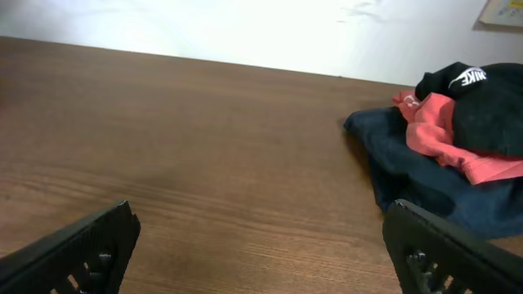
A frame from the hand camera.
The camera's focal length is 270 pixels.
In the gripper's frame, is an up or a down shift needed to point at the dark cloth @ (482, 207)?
down
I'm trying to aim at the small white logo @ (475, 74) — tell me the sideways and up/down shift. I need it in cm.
right: 25.4; up: 1.9
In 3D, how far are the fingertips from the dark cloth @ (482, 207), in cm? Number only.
26.4
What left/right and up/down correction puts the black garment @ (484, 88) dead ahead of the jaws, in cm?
right: 25.0; up: 0.8
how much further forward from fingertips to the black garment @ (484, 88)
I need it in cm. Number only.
22.4
